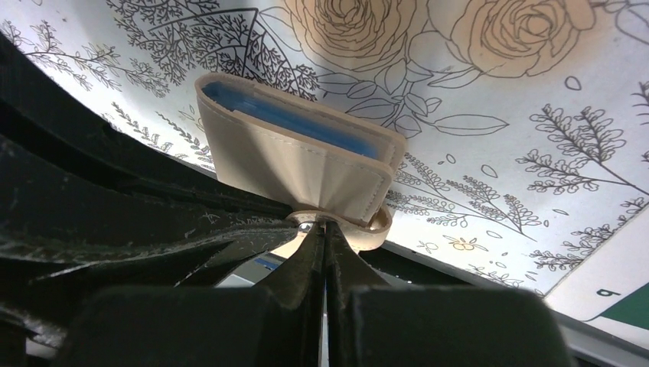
**Question:** how far between the surface at column 415, row 318 and the surface at column 498, row 184
[A] 15 centimetres
[B] 10 centimetres
**Answer:** B

**Question:** depth from camera for the surface at column 124, row 161
[A] 9 centimetres
[B] 5 centimetres
**Answer:** A

**Question:** What is the range offset of the surface at column 123, row 60 behind the surface at column 152, row 235?
[A] 6 centimetres
[B] 9 centimetres
[C] 3 centimetres
**Answer:** A

**Question:** What margin of depth does the surface at column 285, row 138 have over the surface at column 415, row 318?
[A] 12 centimetres
[B] 8 centimetres
**Answer:** B

**Question:** From this vantage point, how far off is the surface at column 625, row 228?
[A] 11 centimetres
[B] 46 centimetres
[C] 28 centimetres
[D] 17 centimetres
**Answer:** A

